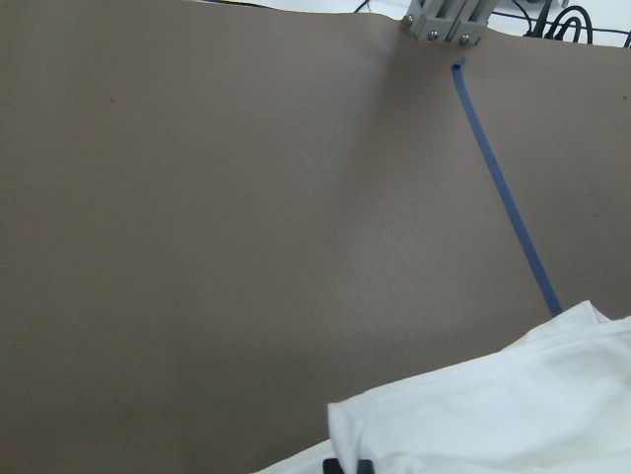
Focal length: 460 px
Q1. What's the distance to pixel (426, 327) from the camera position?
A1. about 27.7 centimeters

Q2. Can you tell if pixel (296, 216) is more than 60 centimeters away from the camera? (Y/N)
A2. N

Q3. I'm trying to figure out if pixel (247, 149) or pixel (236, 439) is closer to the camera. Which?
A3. pixel (236, 439)

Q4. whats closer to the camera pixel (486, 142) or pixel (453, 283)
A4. pixel (453, 283)

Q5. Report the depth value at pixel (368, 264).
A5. about 29.1 centimeters

